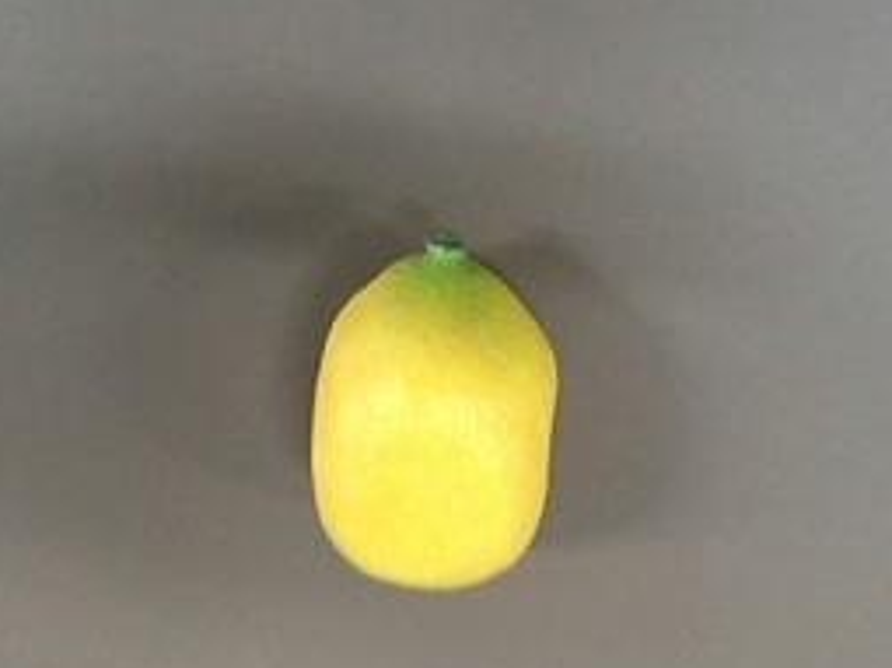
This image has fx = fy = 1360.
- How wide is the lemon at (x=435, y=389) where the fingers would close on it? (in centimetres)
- That'd be about 5 centimetres.
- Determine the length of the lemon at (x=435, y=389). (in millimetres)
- About 81 millimetres.
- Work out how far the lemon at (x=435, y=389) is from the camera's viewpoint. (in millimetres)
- Maybe 293 millimetres.
